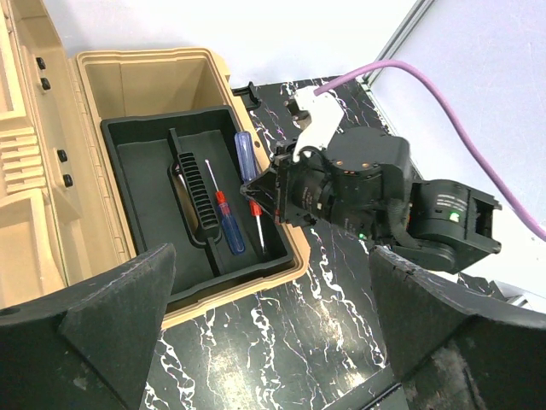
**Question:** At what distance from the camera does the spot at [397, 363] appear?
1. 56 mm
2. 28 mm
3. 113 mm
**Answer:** 3

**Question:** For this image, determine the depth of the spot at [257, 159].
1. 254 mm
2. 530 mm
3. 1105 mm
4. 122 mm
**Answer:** 2

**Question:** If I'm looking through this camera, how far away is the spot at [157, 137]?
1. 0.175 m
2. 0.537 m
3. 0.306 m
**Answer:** 2

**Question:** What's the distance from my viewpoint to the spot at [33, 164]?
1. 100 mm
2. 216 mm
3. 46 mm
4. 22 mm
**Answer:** 2

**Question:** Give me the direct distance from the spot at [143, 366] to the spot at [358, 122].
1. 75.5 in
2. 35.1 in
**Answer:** 2

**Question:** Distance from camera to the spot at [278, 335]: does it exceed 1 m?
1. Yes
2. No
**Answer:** 2

